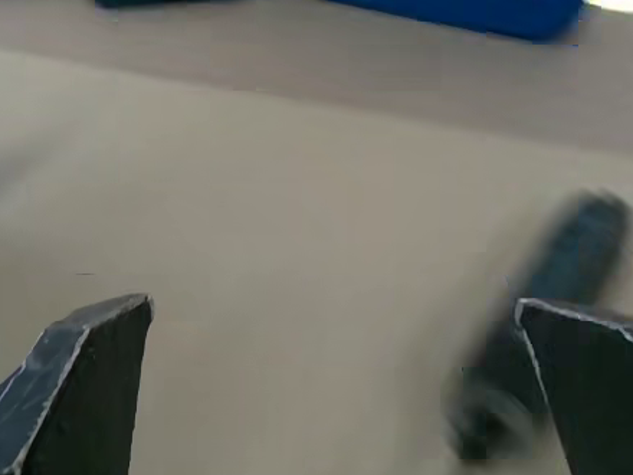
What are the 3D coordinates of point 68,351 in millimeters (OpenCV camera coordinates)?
(-32, 15, 70)

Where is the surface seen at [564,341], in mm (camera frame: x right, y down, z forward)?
(40, 17, 91)

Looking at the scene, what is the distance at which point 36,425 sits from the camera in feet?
0.197

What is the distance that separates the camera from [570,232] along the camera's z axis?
258 mm

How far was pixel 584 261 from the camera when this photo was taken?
242mm

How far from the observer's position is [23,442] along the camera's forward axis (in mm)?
58

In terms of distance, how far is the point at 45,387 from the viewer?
0.065m

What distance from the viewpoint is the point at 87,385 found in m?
0.072

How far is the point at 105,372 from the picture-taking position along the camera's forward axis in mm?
79

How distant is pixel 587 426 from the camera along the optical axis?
0.084 meters

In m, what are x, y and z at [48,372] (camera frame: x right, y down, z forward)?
(-0.033, 0.016, 0.067)

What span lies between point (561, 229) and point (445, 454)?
0.123 meters

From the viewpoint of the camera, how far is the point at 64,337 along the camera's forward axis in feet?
0.240
